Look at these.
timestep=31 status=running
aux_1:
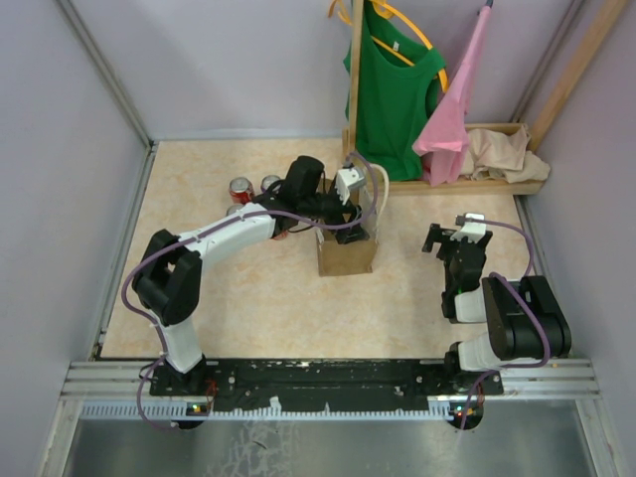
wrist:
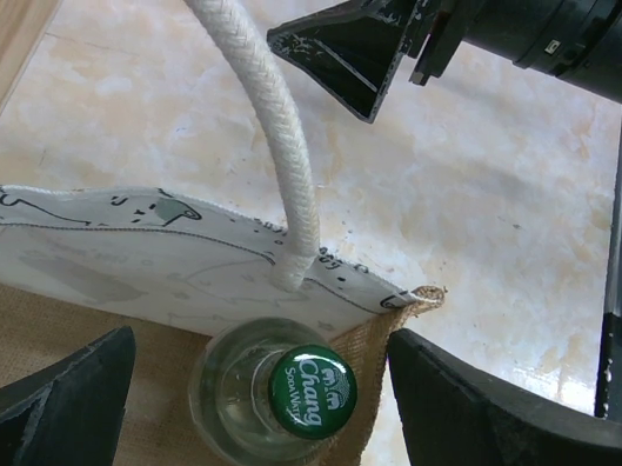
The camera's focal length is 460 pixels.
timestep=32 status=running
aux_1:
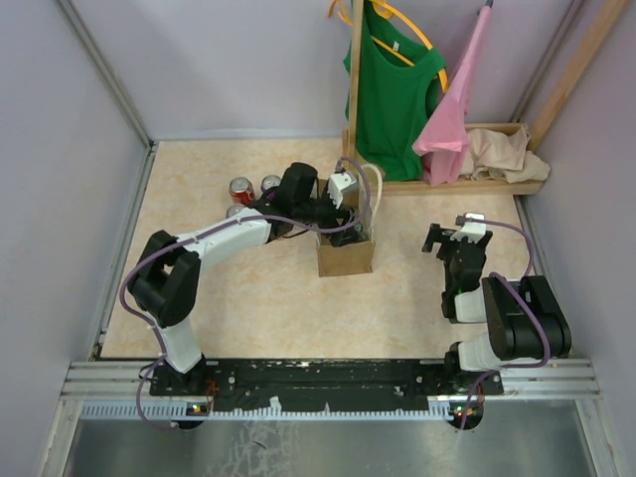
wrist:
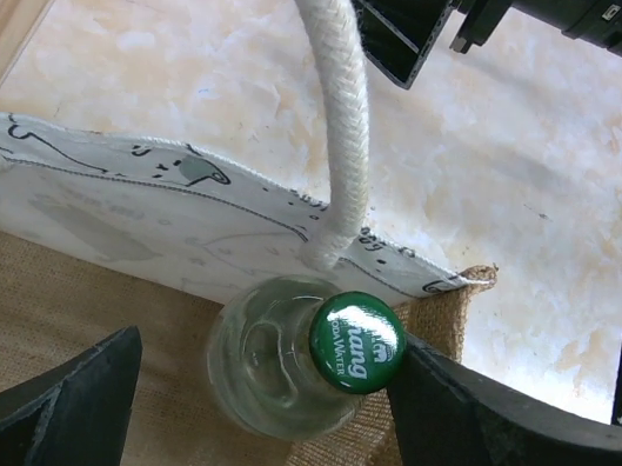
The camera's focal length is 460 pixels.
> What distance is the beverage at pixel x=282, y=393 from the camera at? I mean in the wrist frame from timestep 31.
12.9 centimetres.
